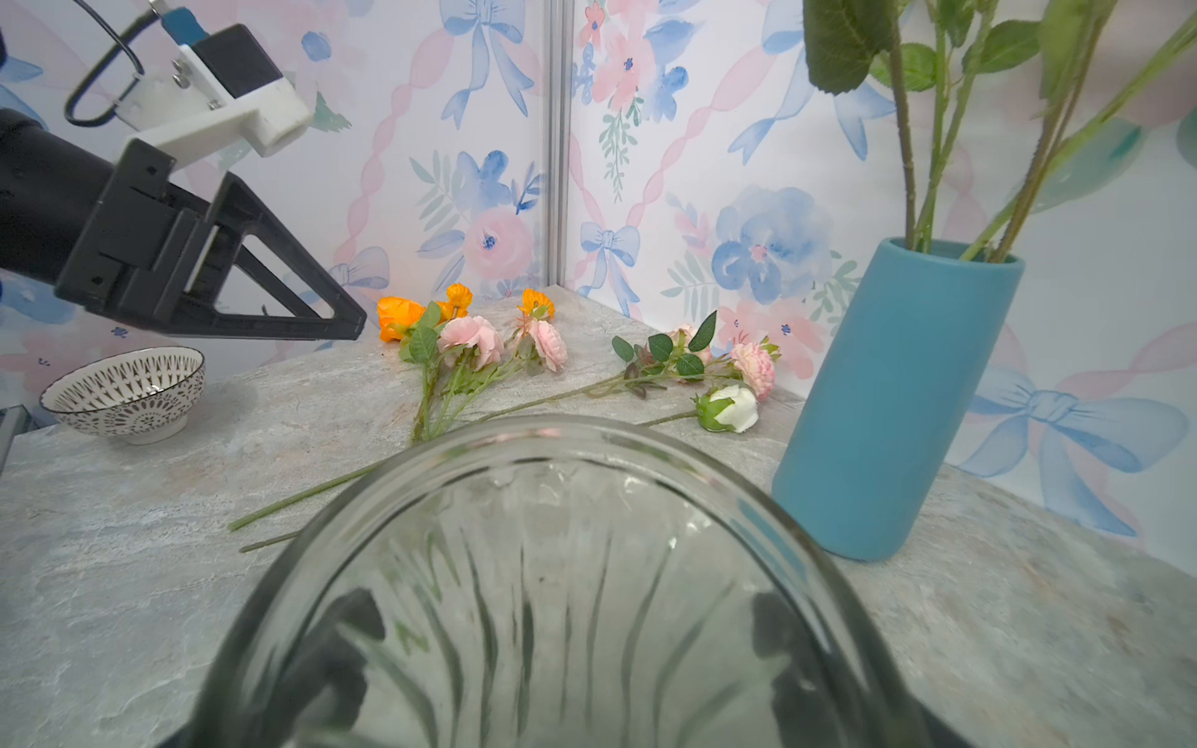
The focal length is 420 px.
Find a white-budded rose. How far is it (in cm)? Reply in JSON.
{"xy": [729, 406], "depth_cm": 43.8}
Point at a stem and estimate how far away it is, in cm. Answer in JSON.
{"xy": [251, 518], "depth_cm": 34.1}
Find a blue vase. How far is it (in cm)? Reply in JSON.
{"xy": [912, 346], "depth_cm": 25.8}
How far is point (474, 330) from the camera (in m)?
0.516
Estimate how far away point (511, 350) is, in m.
0.586
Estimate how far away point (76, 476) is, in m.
0.373
